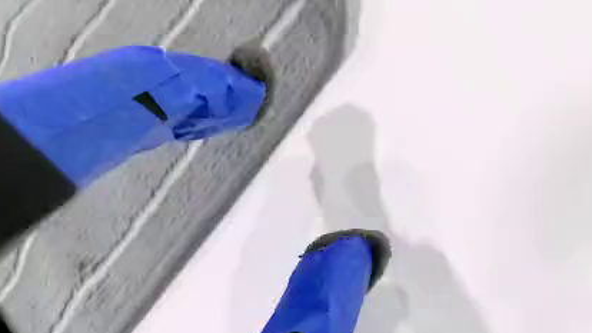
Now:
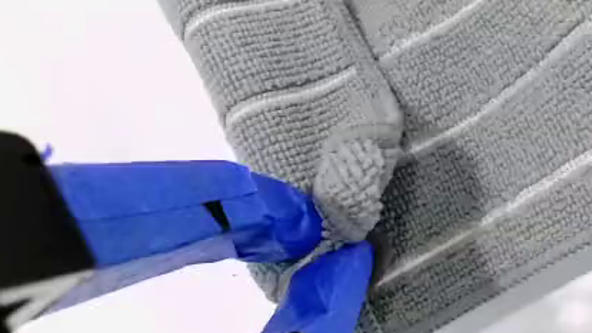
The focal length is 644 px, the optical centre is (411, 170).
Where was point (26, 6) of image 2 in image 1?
out of view
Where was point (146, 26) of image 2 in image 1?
out of view
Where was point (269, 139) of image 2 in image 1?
out of view
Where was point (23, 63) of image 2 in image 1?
out of view
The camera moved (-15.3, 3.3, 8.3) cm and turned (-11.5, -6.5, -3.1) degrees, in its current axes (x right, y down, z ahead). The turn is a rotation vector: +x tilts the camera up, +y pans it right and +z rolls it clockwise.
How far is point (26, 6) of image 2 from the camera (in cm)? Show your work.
In image 1: out of view, so can't triangulate
Depth ≈ 29.5 cm
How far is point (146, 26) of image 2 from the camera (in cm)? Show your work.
In image 1: out of view, so can't triangulate
Depth ≈ 25.2 cm
